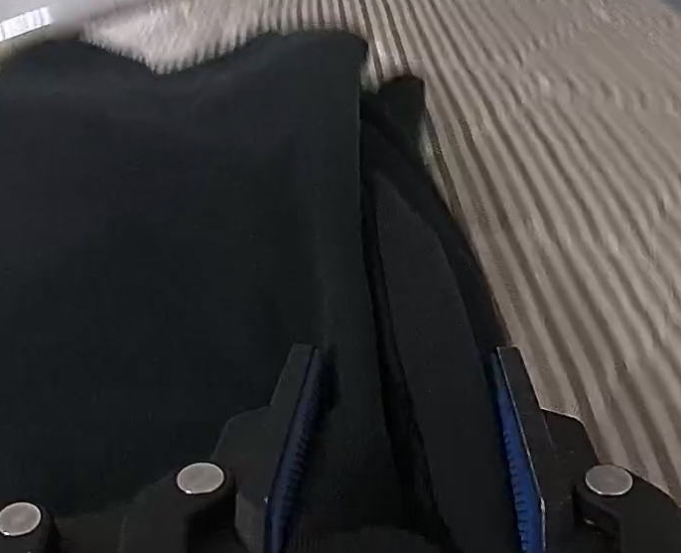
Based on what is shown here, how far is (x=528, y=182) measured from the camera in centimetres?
25.0

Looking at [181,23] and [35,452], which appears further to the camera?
[181,23]

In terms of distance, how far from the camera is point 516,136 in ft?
0.887

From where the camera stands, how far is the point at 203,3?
47.1cm

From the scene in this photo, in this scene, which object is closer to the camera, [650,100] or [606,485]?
[606,485]

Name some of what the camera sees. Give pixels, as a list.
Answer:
- garment [75,277]

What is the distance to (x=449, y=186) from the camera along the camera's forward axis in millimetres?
258

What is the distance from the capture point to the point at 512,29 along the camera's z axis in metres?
0.337

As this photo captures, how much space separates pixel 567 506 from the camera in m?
0.074

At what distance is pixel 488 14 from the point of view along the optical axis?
1.166ft

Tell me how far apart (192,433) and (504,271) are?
5.10 inches

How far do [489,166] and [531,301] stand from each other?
76mm

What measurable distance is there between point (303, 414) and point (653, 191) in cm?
20.0

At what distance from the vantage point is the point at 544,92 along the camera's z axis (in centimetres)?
28.8

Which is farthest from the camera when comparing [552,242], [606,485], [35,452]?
[552,242]

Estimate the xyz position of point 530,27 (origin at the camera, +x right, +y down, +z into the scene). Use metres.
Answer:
(0.114, -0.150, 0.334)

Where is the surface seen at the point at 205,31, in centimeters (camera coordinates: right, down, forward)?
(-10.4, -18.0, 42.2)

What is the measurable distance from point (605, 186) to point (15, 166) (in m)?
0.230
